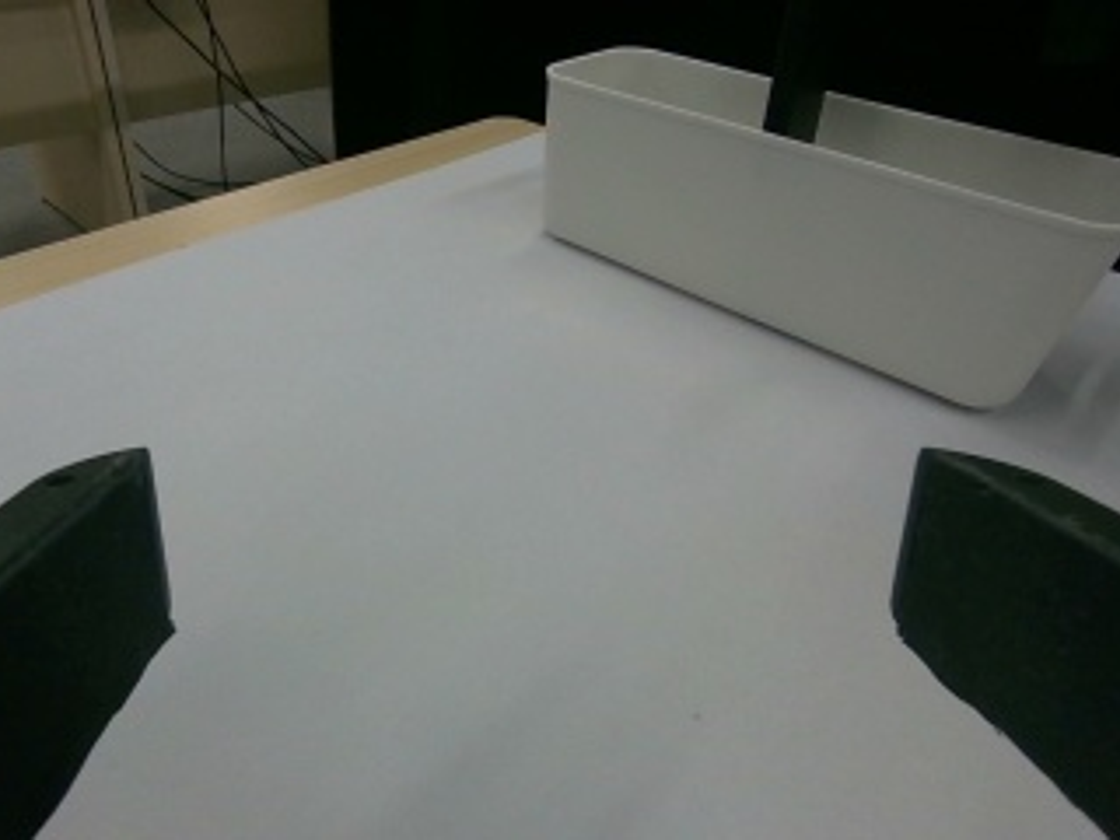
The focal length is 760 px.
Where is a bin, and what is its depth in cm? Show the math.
Pixel: (817, 229)
Edges: (546, 167), (1091, 294)
Size in pixels = √((1091 − 546)² + (294 − 167)²) = 560 px
Physical size ≈ 25.9 cm
Depth = focal length × physical size ÷ size in pixels = 760 × 25.9 ÷ 560 = 35.1 cm
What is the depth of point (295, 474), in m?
0.288
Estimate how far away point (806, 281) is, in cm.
36.0
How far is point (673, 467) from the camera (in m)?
0.307
